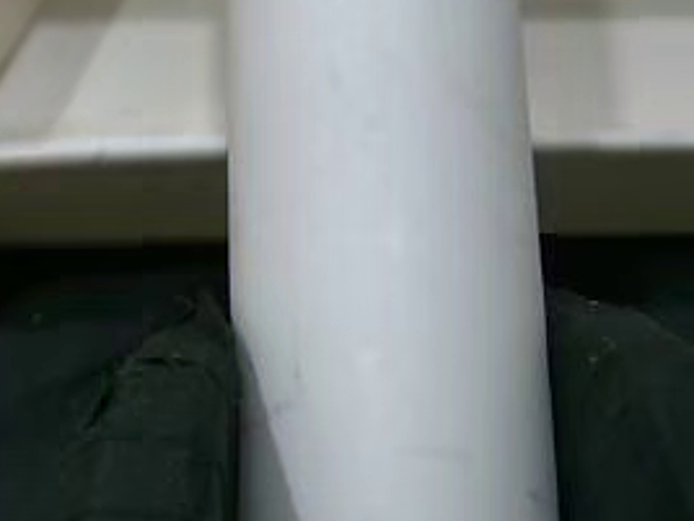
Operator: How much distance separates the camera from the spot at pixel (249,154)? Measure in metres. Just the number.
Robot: 0.099
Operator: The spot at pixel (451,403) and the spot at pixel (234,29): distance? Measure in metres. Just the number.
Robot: 0.044
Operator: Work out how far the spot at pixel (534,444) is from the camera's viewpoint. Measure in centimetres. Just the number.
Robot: 8.8
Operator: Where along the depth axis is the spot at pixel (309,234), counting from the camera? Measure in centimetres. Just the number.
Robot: 9.1
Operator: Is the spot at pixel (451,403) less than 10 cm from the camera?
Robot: Yes.
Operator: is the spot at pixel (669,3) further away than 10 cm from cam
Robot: Yes.
